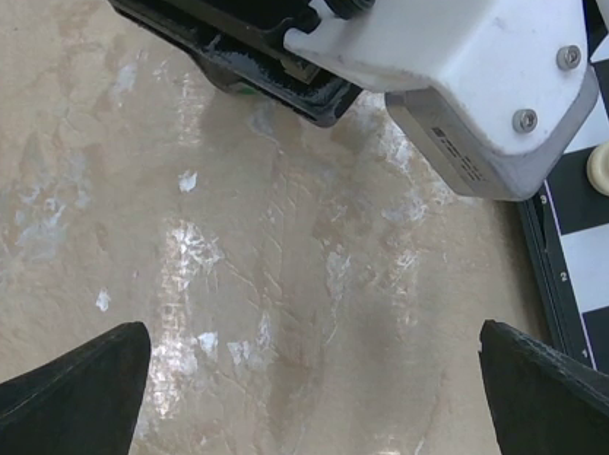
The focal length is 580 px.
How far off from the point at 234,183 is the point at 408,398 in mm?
132

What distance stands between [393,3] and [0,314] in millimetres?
236

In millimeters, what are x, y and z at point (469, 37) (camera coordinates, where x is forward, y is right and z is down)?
(122, 35, -40)

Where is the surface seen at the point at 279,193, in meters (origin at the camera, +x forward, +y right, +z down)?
(0.278, -0.012, -0.016)

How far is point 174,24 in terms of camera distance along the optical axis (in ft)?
0.610

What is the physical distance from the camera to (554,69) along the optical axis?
0.432 feet

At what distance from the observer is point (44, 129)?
0.284 meters

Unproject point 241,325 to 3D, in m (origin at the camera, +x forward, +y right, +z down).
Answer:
(0.272, -0.030, 0.047)

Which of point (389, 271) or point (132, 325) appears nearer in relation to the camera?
point (132, 325)

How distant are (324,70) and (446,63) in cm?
5.2

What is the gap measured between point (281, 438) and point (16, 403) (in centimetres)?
19.2

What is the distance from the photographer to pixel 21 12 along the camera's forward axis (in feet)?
0.954

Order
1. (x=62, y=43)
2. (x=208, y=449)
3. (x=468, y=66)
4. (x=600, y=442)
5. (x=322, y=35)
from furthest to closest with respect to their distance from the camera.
(x=62, y=43)
(x=208, y=449)
(x=322, y=35)
(x=468, y=66)
(x=600, y=442)

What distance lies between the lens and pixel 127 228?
278mm

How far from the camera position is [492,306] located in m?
0.270

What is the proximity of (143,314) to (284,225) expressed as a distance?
7.9cm

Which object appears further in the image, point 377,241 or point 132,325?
point 377,241

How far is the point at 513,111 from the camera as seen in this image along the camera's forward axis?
130mm

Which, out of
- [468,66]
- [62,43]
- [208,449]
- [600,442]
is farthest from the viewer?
[62,43]

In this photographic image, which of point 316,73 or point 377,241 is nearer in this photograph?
point 316,73

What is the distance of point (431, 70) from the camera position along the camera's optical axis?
12.4 cm

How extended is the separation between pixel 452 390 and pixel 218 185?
0.148 m

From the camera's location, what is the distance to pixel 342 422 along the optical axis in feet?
0.872
